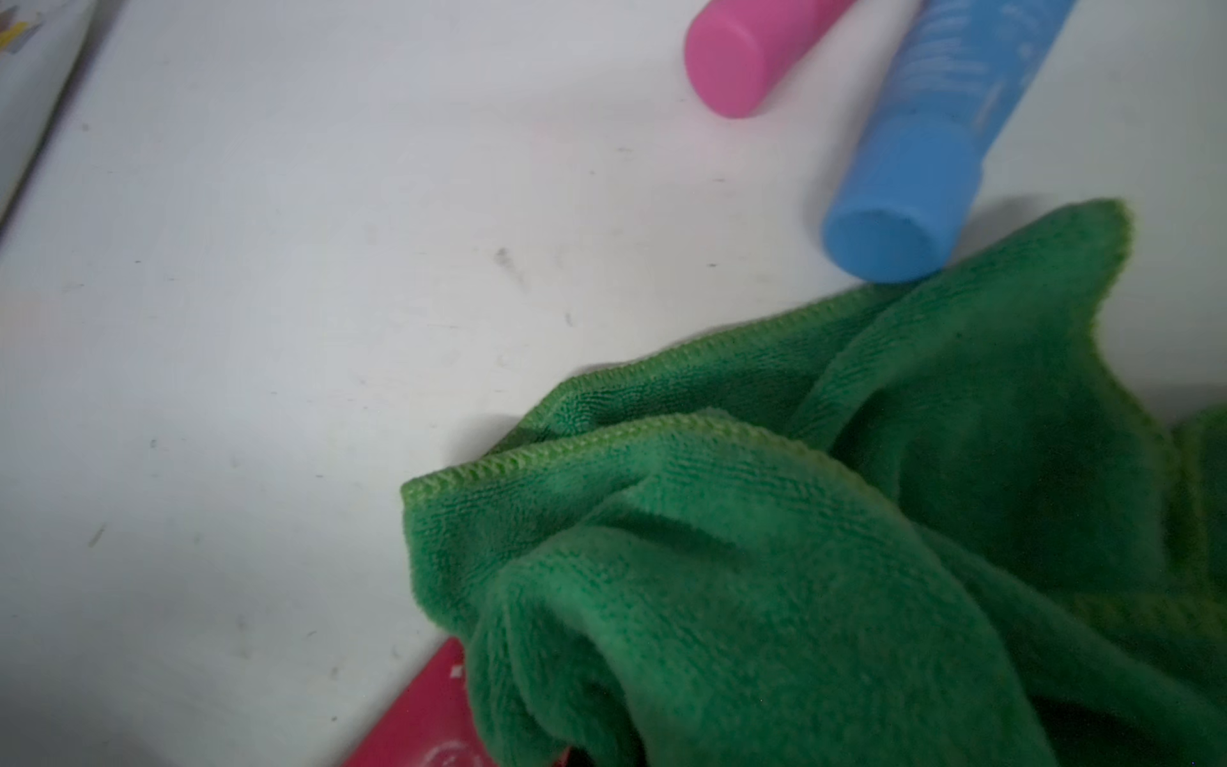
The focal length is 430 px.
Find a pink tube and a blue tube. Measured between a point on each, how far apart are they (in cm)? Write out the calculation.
Pink tube: pixel (748, 38), depth ≈ 11.2 cm
Blue tube: pixel (973, 52), depth ≈ 10.2 cm
Offset across the image ≈ 5.2 cm
Depth offset = 11.2 - 10.2 = 1.0 cm
Distance = sqrt(offset across the image^2 + depth offset^2) = sqrt(5.2^2 + 1.0^2) = 5.3 cm
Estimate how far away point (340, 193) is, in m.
0.161
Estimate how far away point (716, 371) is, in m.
0.107
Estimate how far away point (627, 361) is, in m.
0.121
